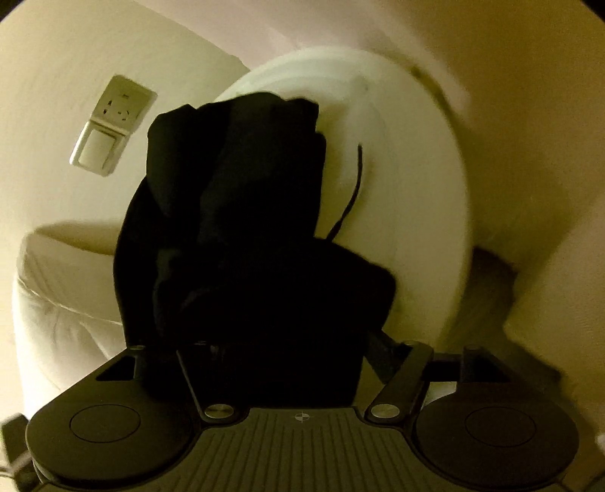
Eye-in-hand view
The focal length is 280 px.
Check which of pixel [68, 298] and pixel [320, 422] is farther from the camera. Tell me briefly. Checking pixel [68, 298] against pixel [320, 422], the farther from the camera turns out to be pixel [68, 298].
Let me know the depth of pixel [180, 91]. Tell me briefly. The range from the camera to pixel [180, 91] is 414 mm.
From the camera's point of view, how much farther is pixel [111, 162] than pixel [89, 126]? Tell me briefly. Compared with pixel [89, 126], pixel [111, 162] is farther from the lens by 69 mm.
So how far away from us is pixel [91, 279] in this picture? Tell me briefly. The distance between the lens and pixel [91, 279] is 449 mm.
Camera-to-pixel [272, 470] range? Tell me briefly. The depth of pixel [272, 470] is 39 mm.
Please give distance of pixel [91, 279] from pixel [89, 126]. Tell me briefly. The real-world distance between pixel [91, 279] and pixel [89, 126] is approximately 300 mm.
